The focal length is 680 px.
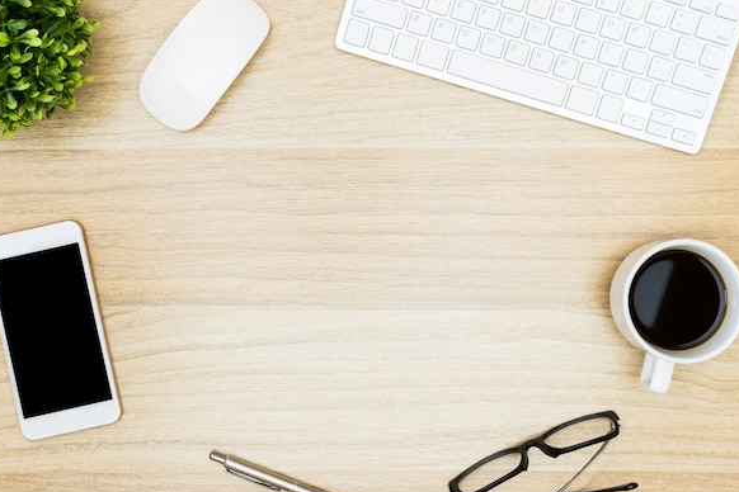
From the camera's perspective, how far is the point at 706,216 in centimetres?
66

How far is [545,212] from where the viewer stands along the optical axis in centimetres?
66

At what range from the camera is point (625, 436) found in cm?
67

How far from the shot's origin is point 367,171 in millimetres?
663

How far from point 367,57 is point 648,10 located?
269mm

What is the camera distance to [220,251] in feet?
2.18

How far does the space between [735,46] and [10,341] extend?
0.75 m

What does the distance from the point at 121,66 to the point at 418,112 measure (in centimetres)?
30

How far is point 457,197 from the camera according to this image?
26.1 inches

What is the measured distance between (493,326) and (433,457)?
5.6 inches

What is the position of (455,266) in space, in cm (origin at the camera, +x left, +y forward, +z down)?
(-8, 66, 2)

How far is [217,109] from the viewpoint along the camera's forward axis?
0.66m

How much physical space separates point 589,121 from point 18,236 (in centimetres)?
56

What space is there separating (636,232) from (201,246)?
1.40ft

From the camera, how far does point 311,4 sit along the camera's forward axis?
0.66m

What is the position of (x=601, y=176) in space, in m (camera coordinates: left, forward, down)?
(-0.23, 0.66, -0.07)

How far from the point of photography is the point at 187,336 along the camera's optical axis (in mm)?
668

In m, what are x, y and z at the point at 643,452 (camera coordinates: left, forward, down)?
(-0.27, 0.67, 0.20)
